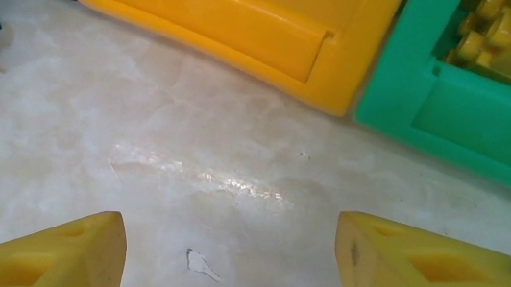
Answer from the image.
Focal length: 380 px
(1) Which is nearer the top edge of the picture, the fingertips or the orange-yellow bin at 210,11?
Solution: the orange-yellow bin at 210,11
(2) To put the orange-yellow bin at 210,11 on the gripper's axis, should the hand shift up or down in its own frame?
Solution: up
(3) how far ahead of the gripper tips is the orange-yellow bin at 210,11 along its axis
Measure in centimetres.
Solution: 6.1
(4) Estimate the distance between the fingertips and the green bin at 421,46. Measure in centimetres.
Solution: 6.7
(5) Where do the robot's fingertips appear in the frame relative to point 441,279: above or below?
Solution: above
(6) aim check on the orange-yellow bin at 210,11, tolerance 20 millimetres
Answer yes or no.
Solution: no
